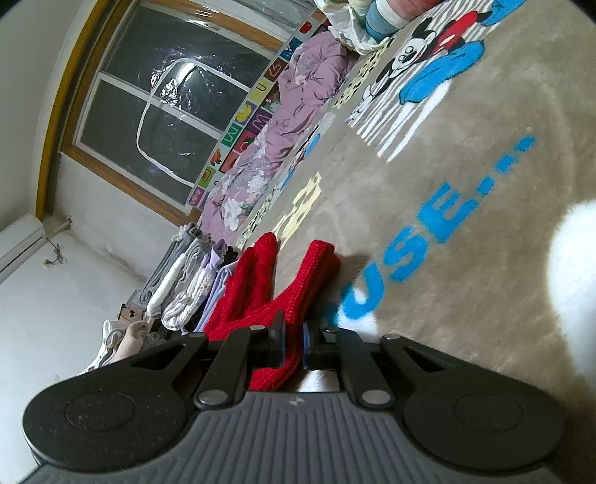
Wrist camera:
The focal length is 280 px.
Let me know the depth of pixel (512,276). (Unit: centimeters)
Pixel (512,276) sits about 6.2 centimeters away.
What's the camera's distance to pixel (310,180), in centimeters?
Looks like 41.9 centimeters.
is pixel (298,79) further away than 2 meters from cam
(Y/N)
N
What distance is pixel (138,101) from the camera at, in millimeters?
It's roughly 1564 millimeters from the lens.
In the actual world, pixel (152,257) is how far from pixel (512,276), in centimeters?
It's about 248.3 centimeters.
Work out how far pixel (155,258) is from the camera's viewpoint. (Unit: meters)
It's roughly 2.187 meters from the lens.
